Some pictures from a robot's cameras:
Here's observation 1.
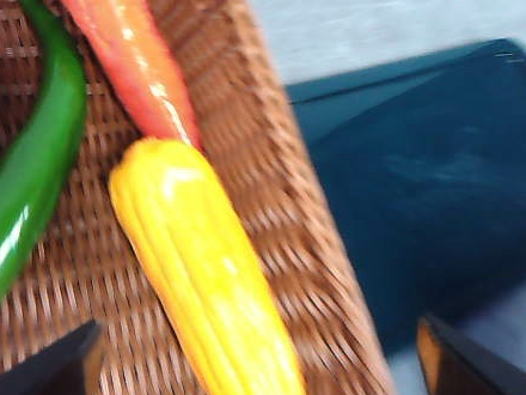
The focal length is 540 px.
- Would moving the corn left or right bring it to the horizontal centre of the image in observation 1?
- Right
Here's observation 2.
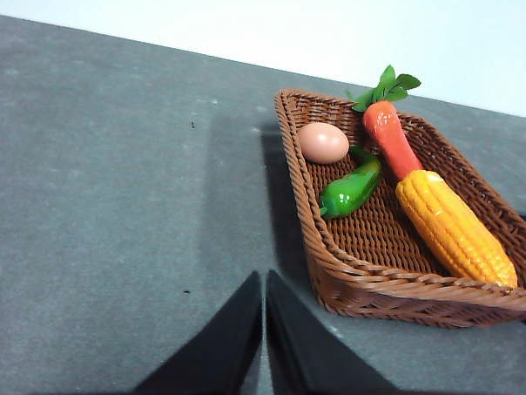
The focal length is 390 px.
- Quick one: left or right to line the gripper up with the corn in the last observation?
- Right
